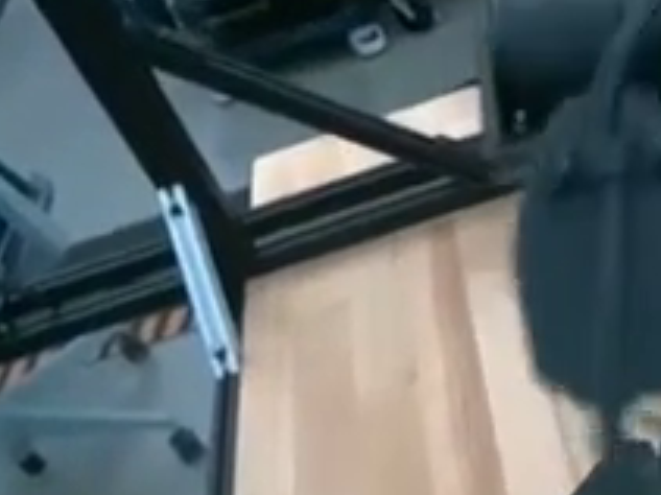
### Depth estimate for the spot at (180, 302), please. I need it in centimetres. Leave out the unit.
90.8

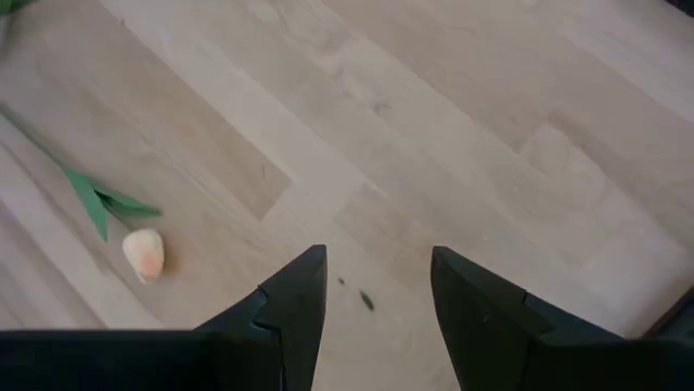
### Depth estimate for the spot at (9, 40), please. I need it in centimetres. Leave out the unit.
39.3

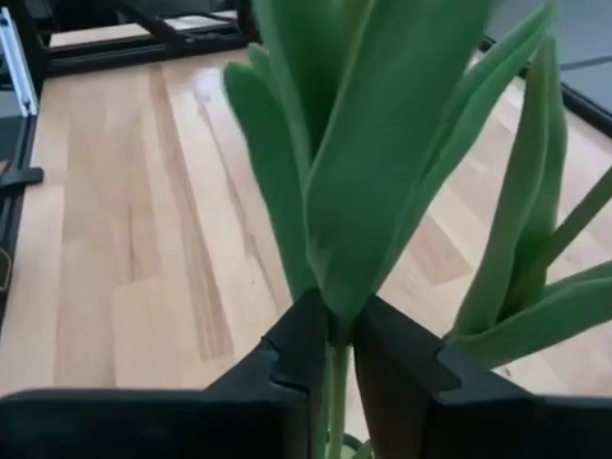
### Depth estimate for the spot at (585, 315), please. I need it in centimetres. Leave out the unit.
10.3

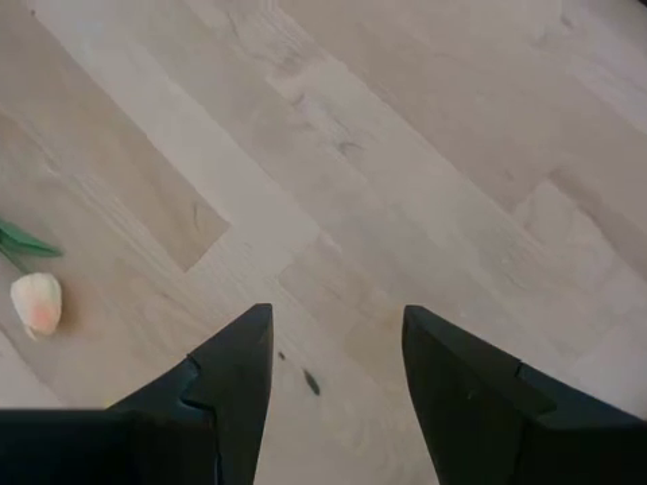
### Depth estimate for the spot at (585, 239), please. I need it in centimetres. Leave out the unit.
28.5

